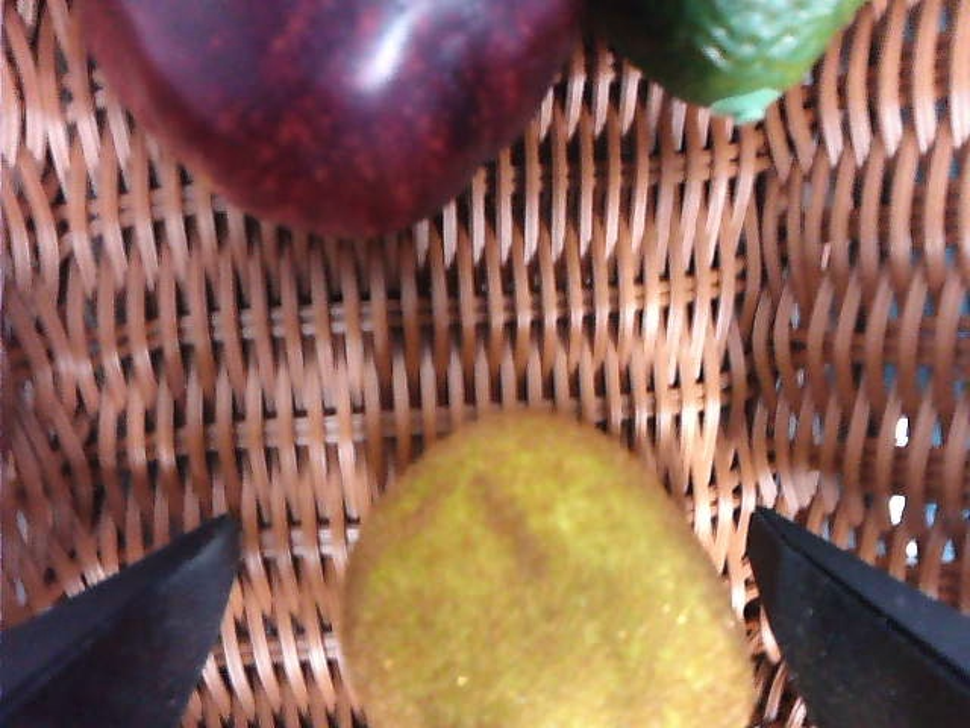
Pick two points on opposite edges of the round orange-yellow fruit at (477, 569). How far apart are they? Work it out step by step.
True size ≈ 5.4 cm
Edges: (349, 569), (714, 569)
Size in pixels = 714 - 349 = 365 px
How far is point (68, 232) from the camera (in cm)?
12.1
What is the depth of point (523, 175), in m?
0.13
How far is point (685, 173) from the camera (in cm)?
13.3
